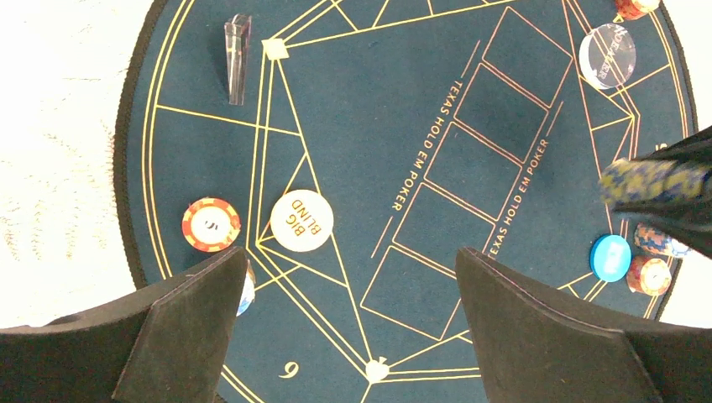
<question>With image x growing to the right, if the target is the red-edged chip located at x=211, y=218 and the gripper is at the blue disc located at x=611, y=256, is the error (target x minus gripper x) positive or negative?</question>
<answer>Negative</answer>
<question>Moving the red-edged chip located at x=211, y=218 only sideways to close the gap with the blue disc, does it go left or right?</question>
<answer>Right</answer>
